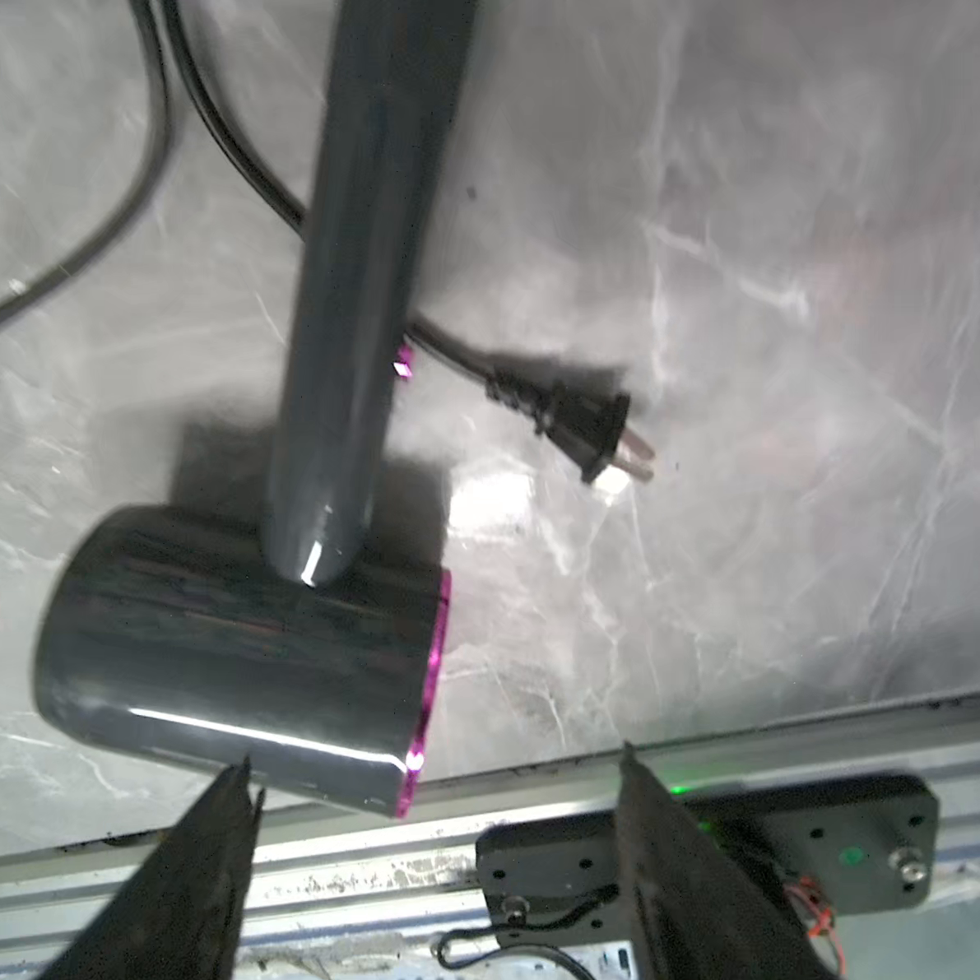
required lateral move for the plug at column 578, row 420: right
fingertip plane to the plug at column 578, row 420: 107 mm
